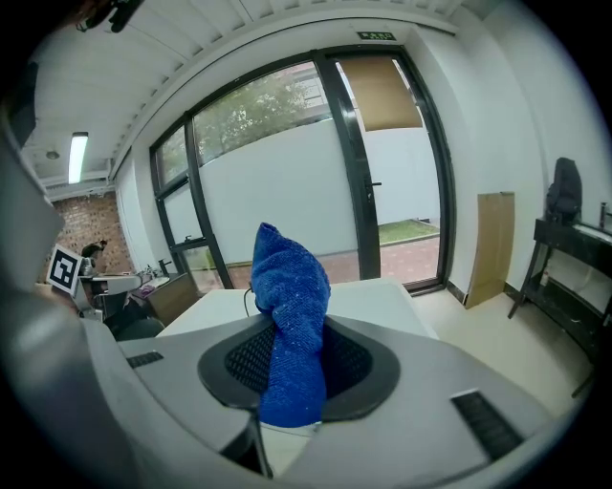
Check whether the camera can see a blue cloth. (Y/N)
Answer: Y
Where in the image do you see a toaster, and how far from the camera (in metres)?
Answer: No toaster in view, so I can't say.
